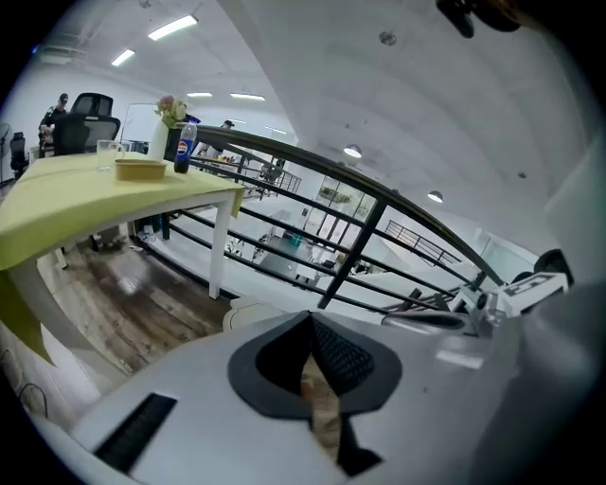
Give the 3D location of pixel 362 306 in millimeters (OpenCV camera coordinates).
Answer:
(434, 487, 977)

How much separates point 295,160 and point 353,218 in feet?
1.406

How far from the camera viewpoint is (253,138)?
62.3cm

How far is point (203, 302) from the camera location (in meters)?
0.775

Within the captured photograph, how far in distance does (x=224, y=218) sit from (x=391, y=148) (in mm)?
5048

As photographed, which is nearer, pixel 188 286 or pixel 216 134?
pixel 216 134

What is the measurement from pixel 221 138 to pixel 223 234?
55.1 centimetres

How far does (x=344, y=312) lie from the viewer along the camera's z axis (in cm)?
105.4

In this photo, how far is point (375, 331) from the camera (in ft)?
0.241

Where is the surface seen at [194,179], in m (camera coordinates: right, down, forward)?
(-0.409, -0.232, 0.433)

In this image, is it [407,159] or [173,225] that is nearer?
[173,225]

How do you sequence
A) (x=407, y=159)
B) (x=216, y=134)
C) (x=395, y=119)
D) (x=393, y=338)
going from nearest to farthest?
(x=393, y=338)
(x=216, y=134)
(x=395, y=119)
(x=407, y=159)

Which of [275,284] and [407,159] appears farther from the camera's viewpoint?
[407,159]

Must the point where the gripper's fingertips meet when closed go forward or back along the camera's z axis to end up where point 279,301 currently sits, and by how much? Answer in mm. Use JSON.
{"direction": "forward", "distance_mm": 834}

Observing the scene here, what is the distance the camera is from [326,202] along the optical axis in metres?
6.858

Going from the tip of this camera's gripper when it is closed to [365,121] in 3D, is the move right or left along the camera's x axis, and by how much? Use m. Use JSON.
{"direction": "right", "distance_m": 1.630}

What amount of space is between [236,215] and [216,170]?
0.336 m

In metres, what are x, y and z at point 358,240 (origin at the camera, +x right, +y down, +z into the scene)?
(0.307, -0.009, 0.783)

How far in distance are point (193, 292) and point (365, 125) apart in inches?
194.61

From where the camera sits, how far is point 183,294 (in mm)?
748

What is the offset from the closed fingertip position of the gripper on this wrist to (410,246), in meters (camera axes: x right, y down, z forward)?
(0.658, -0.021, 0.669)

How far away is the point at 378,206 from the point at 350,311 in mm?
859

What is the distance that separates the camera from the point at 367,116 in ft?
9.116

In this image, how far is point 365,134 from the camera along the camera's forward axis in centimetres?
353.0

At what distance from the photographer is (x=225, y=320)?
411 millimetres

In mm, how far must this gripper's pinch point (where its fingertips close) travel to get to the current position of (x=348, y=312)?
1146

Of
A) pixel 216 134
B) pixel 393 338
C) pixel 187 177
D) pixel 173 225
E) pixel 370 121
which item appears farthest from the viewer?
pixel 370 121
